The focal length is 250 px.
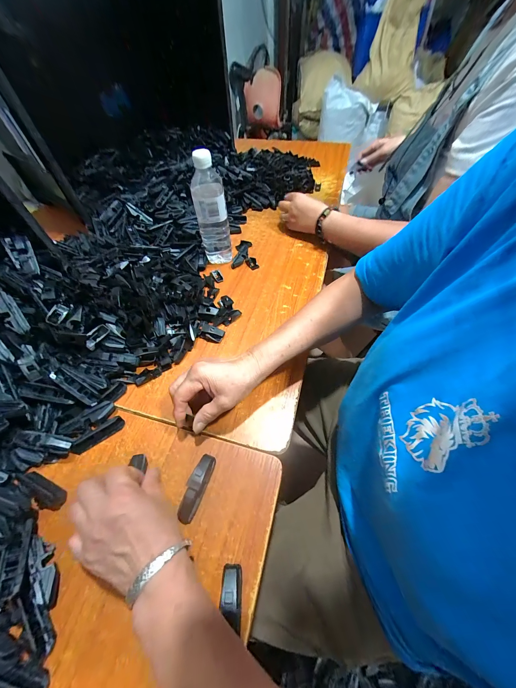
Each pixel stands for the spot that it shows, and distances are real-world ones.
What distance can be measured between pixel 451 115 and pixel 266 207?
441mm

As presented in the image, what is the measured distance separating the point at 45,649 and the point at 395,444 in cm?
40.3

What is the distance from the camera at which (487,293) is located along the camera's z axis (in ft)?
0.603

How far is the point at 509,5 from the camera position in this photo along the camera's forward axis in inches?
17.58

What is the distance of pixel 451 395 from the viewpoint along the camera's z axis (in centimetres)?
19.8

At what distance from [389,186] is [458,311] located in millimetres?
556

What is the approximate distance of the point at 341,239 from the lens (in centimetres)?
55.8

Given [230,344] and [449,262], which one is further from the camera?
[230,344]

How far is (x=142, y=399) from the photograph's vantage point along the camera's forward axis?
395mm

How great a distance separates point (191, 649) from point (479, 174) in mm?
441

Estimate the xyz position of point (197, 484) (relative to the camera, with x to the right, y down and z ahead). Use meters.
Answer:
(-0.075, 0.173, 0.304)

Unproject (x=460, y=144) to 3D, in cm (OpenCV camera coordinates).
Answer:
(30.9, -30.5, 37.7)

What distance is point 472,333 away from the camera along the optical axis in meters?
0.189

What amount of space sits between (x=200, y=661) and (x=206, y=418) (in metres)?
0.200

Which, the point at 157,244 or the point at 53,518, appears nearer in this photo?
the point at 53,518

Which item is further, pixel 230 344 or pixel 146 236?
pixel 146 236

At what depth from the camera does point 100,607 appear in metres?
0.264

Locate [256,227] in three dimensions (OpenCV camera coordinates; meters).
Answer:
(-0.003, -0.325, 0.686)

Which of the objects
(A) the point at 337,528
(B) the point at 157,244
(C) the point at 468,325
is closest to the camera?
(C) the point at 468,325

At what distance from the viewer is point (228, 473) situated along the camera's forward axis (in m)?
0.332

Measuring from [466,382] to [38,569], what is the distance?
463 mm

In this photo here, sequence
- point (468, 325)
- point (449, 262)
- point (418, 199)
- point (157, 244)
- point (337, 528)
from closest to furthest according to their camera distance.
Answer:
point (468, 325) → point (449, 262) → point (337, 528) → point (418, 199) → point (157, 244)

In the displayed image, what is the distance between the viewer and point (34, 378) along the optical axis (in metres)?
0.361
